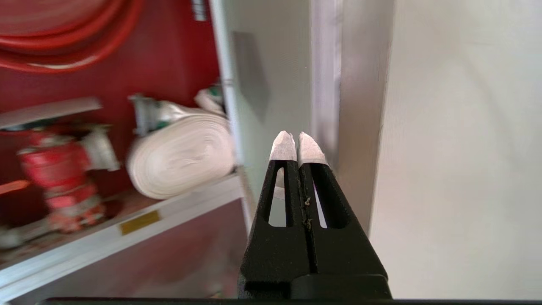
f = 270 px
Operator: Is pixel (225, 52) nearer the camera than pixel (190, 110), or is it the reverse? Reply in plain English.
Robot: Pretty sure it's pixel (225, 52).
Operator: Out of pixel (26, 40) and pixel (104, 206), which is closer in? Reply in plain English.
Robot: Should be pixel (26, 40).
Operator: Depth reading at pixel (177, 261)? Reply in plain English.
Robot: Depth: 777 mm.
